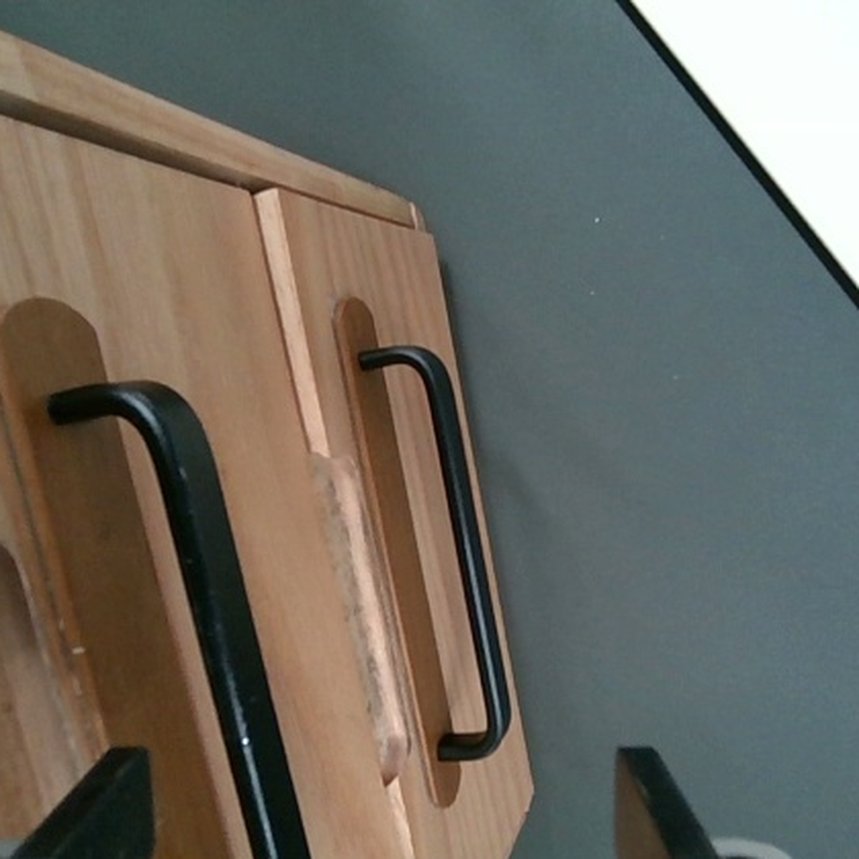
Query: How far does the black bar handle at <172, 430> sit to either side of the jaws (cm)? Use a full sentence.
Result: Laterally, the black bar handle at <172, 430> lies away from the gripper tips by 4.3 cm left.
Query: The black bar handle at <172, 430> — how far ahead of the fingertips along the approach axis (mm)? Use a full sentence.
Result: The approach depth from the fingertips to the black bar handle at <172, 430> is about 18 mm.
